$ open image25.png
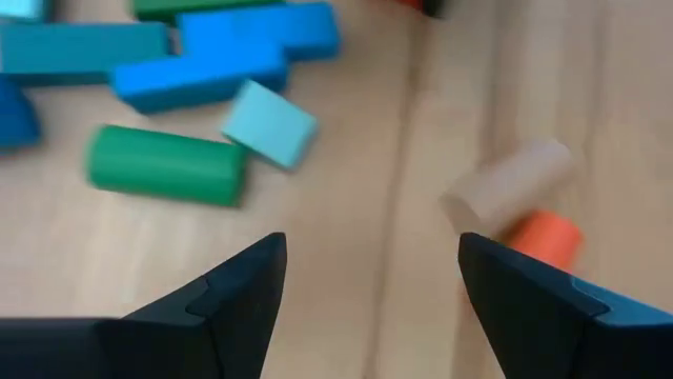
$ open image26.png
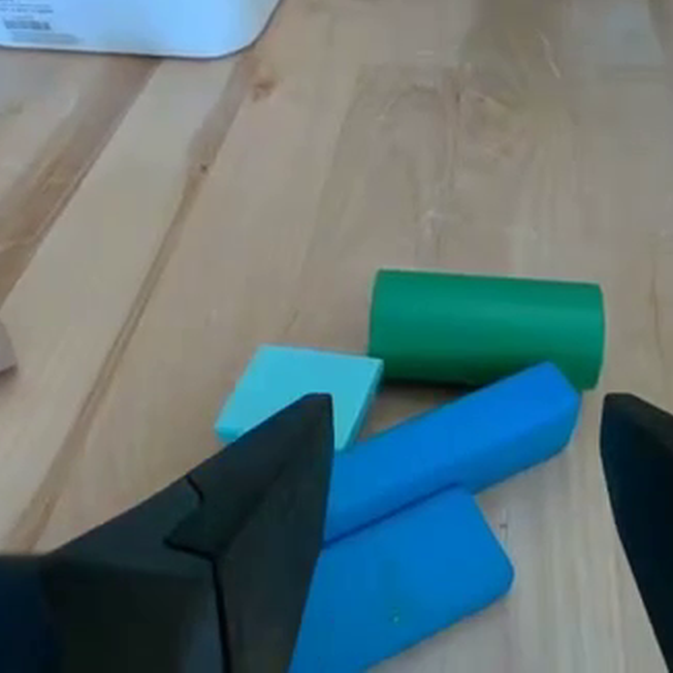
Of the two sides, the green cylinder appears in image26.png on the right.
